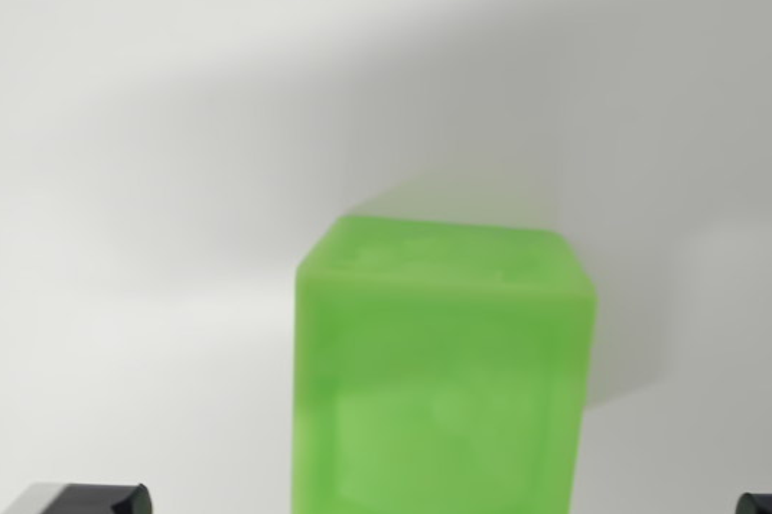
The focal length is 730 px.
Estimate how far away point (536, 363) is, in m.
0.128
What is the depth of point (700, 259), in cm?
17.3
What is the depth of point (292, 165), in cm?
16.7
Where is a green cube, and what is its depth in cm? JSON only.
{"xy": [445, 334], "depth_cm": 12.5}
